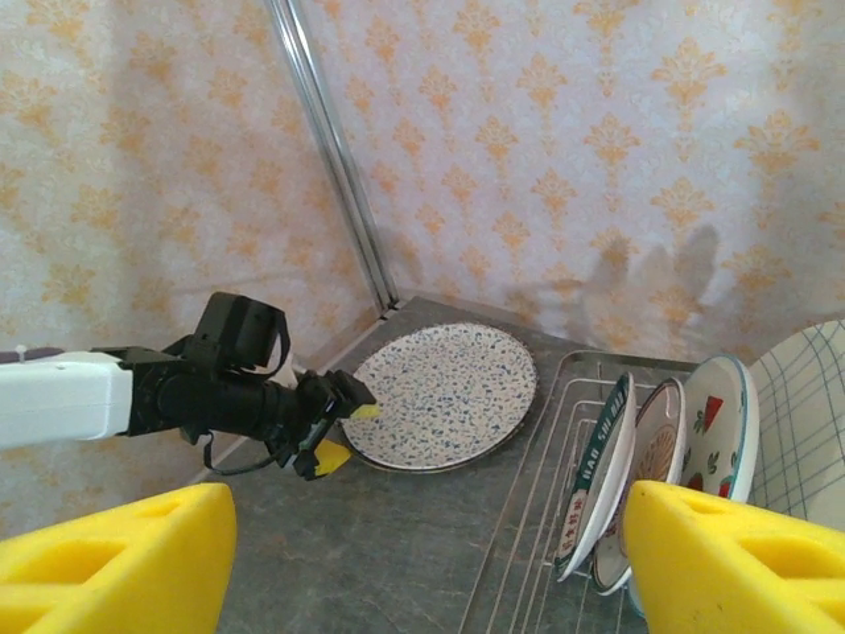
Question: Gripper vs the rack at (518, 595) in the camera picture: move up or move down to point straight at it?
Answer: down

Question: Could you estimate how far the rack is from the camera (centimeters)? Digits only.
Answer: 46.4

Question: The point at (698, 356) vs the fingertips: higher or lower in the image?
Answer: higher

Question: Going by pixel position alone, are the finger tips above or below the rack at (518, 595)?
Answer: above

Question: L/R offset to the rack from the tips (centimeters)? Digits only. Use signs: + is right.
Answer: +8.1

